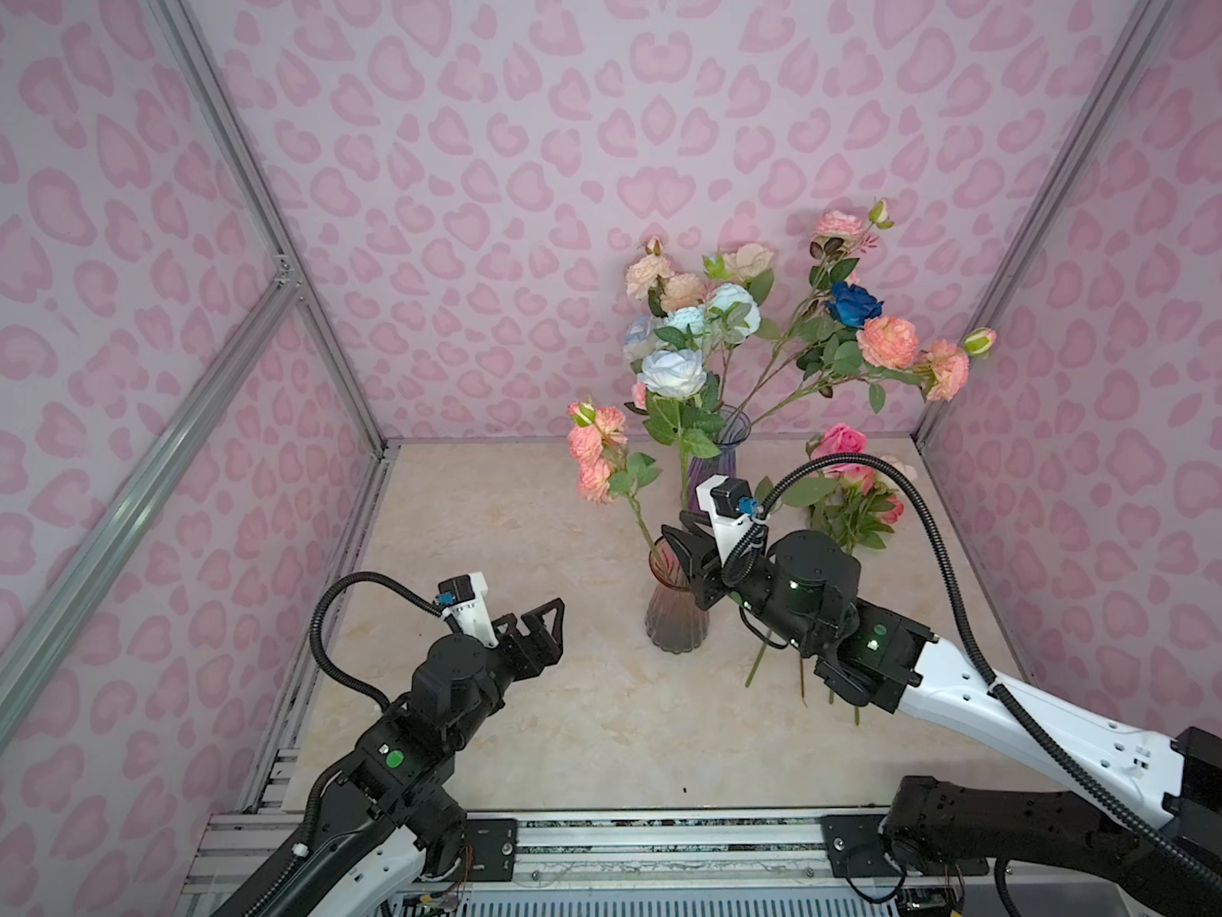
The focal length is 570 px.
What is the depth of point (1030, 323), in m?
0.950
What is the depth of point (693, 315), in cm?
72.7
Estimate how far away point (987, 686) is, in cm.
47.0
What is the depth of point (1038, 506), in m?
0.945
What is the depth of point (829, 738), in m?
0.848
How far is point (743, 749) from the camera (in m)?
0.832
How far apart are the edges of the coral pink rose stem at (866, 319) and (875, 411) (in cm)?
12.2
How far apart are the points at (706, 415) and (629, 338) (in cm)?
17.4
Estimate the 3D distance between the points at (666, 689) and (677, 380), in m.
0.495
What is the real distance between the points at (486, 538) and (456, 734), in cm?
52.9
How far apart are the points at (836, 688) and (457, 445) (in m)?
0.941
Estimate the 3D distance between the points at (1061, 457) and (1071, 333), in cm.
18.9
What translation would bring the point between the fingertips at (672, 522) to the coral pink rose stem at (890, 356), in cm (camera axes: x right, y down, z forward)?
26.6, -20.0, 1.4
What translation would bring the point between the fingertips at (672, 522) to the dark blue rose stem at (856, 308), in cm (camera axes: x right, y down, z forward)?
24.7, -27.6, 7.0
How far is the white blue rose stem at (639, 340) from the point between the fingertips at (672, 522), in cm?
29.6
